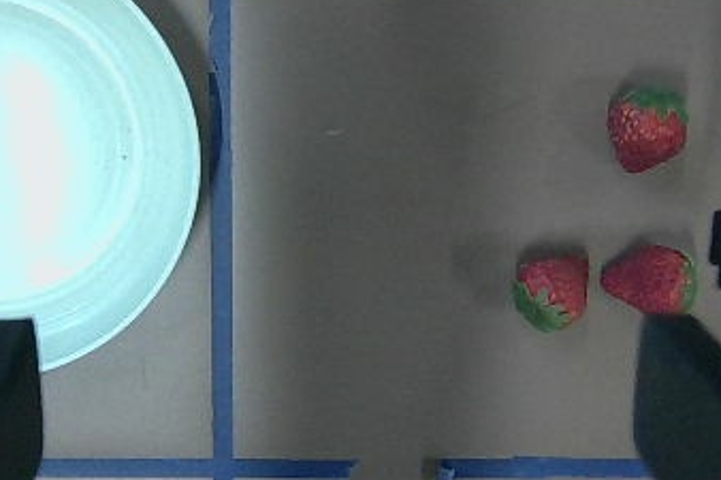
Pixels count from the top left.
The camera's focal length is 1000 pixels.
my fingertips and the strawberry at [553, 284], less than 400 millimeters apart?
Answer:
Yes
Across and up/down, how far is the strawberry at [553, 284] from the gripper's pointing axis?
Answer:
Right: 106 millimeters, then down: 92 millimeters
